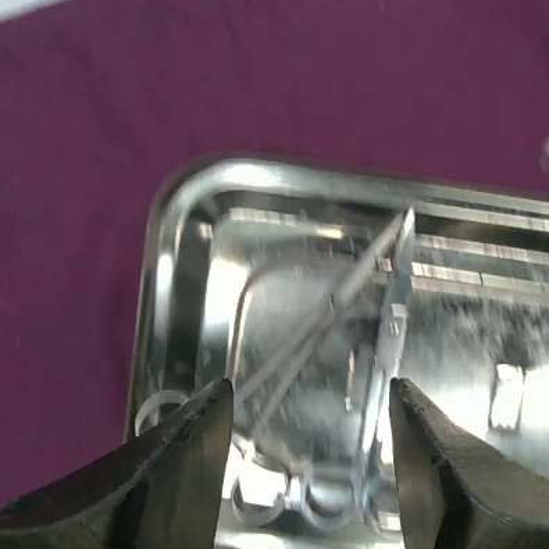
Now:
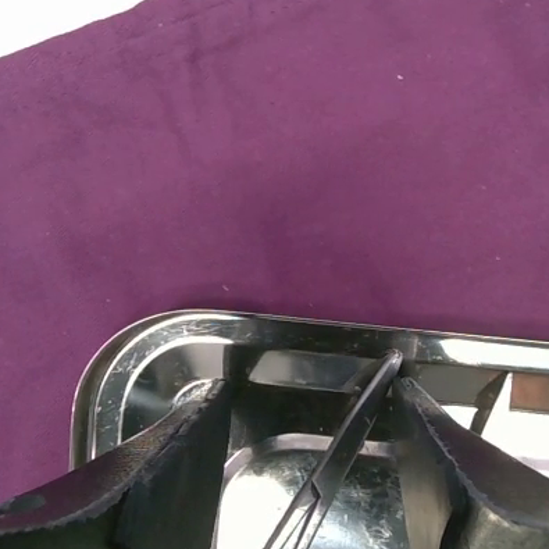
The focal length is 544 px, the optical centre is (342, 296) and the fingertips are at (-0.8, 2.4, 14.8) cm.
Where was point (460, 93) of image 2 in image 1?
[418, 14]
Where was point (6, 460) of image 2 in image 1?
[95, 256]
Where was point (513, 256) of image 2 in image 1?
[453, 129]
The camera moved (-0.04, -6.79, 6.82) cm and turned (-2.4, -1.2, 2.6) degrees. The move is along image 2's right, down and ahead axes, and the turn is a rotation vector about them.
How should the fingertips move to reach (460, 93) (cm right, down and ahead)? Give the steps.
Match in image 1: (418, 14)
Lens distortion: small
Without the rotation = (418, 14) rotated by (2.4, 1.2, -2.6) degrees = (418, -20)
Disparity in y = -20 - 93 = -113 px
Pixels from centre = -20 - 296 = -316 px
Depth = (focal length * move down - pixels from centre * move ahead) / disparity = (544 * (-6.79) - (-316) * 6.82) / (-113) = (-3693.76 - (-2155.12)) / (-113) = -1538.64 / (-113) = 13.6 cm
Right of the camera = (x - centre x) * depth / focal length = (460 - 342) * 13.6 / 544 = 2.9 cm
Down from the camera = (y - centre y) * depth / focal length = (93 - 296) * 13.6 / 544 = -5.1 cm
Offset = (right, down, depth) - fingertips = (2.9, -5.1, 13.6) - (-0.8, 2.4, 14.8) = (3.7, -7.5, -1.2) cm
If I closed now, would that point be between the fingertips? no
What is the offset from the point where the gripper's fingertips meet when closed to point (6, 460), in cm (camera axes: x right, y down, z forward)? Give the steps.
Match in image 1: (95, 256)
Lens distortion: small
Without the rotation = (95, 256) rotated by (2.4, 1.2, -2.6) degrees = (106, 244)
Disparity in y = 244 - 460 = -216 px
Pixels from centre = 244 - 296 = -52 px
Depth = (focal length * move down - pixels from centre * move ahead) / disparity = (544 * (-6.79) - (-52) * 6.82) / (-216) = (-3693.76 - (-354.64)) / (-216) = -3339.12 / (-216) = 15.5 cm
Right of the camera ~ -9.7 cm
Down from the camera ~ 4.8 cm
Offset = (right, down, depth) - fingertips = (-9.7, 4.8, 15.5) - (-0.8, 2.4, 14.8) = (-8.9, 2.4, 0.7) cm
If I closed now, would that point be between the fingertips? no
